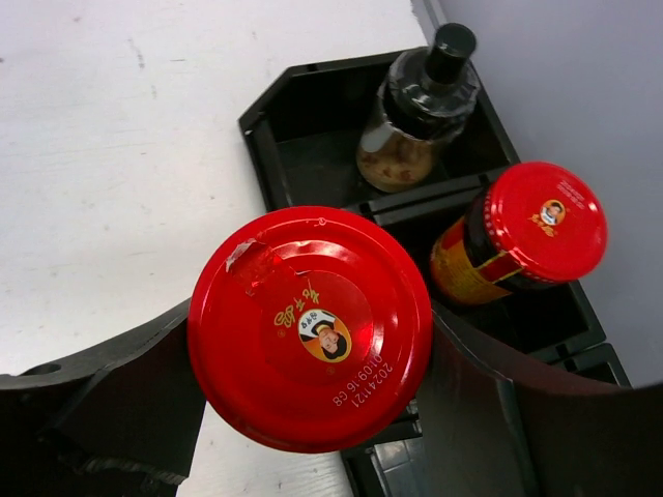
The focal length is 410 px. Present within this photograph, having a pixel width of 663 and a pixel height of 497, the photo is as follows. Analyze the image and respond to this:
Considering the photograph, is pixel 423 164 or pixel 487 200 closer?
pixel 487 200

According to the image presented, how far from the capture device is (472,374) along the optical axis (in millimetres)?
81

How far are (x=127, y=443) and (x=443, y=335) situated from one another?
0.245 feet

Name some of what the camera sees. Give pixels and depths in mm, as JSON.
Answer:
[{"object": "black-capped bottle", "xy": [420, 104], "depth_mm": 249}, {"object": "long black tray", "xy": [264, 135], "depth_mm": 305}, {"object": "red-capped bottle", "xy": [311, 326], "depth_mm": 105}]

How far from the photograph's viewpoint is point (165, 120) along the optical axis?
342mm

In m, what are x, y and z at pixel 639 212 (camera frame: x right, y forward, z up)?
(0.232, 0.303, 0.032)

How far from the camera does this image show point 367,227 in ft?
0.363

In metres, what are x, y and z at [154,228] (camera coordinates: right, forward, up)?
(-0.137, 0.312, 0.020)

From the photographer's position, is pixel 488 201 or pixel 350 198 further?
pixel 350 198

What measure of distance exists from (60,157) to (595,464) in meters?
0.380

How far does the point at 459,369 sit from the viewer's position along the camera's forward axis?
0.296ft

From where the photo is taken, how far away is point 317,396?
103mm

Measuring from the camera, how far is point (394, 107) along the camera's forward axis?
26.1 centimetres

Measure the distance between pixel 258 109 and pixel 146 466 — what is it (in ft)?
0.868

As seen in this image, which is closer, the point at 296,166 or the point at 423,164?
the point at 423,164

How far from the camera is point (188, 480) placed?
0.868 feet

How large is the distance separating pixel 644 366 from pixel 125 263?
41.5cm

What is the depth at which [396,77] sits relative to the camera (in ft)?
0.830
